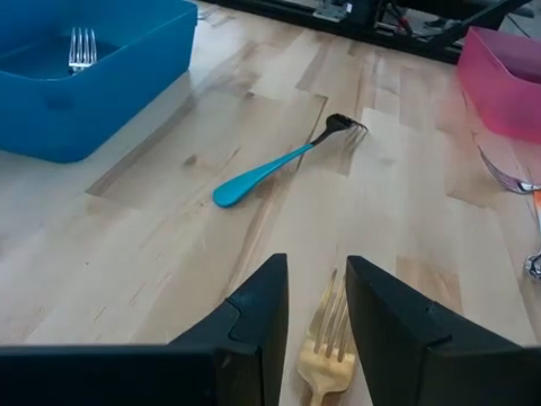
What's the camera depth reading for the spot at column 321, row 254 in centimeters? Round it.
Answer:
Around 24 cm
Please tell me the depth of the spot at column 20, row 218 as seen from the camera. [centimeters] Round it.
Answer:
Around 23 cm
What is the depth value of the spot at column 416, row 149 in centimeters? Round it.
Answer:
Around 37 cm
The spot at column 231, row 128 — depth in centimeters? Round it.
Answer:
Around 35 cm
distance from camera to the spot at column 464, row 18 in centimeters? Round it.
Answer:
Around 66 cm
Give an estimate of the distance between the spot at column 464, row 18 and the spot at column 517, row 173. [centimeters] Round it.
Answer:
Around 43 cm
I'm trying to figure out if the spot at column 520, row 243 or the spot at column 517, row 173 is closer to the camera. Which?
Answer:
The spot at column 520, row 243
